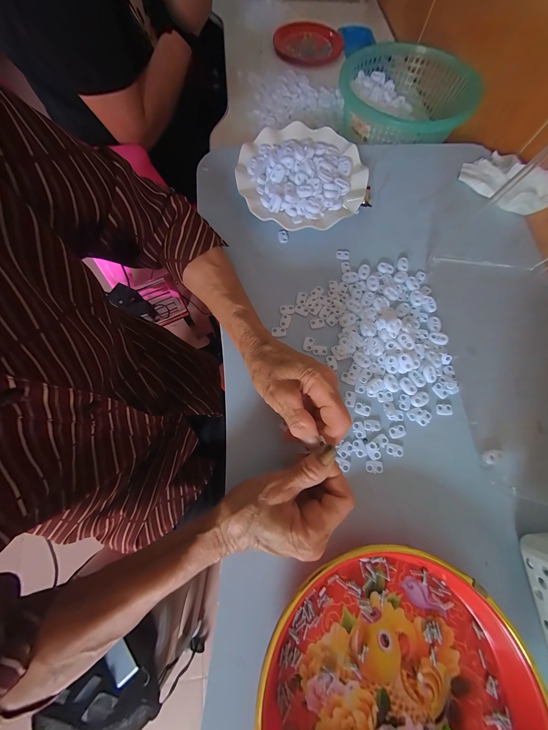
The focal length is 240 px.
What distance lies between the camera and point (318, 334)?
299 mm

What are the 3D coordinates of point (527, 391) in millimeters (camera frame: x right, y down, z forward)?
(310, 32, 290)

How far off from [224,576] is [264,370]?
21.7 cm

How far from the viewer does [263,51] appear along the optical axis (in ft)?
1.939

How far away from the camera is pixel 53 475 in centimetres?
22.2

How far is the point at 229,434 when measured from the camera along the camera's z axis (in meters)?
0.264

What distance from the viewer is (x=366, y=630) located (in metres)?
0.210

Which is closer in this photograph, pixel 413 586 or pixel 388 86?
pixel 413 586

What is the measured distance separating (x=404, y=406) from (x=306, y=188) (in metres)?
0.311

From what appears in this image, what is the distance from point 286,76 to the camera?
0.543m

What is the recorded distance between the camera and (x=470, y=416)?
274 millimetres

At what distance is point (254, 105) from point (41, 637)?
2.868 feet

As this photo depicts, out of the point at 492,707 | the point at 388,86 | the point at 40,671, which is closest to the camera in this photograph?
the point at 40,671

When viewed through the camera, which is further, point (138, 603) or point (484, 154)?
point (484, 154)

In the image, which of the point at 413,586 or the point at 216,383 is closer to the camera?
the point at 413,586

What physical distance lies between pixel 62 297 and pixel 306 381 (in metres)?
0.228

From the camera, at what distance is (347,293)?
31.6cm

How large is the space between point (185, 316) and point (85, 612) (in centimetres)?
82.1

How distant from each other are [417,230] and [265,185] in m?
0.240

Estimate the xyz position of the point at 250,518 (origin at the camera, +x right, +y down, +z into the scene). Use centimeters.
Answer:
(-1.8, 11.4, 17.6)

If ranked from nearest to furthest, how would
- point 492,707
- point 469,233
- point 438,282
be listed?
point 492,707, point 438,282, point 469,233

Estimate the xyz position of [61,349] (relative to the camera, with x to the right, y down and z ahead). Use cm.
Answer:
(-18.1, -1.3, 20.2)

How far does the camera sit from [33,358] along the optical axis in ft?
0.591
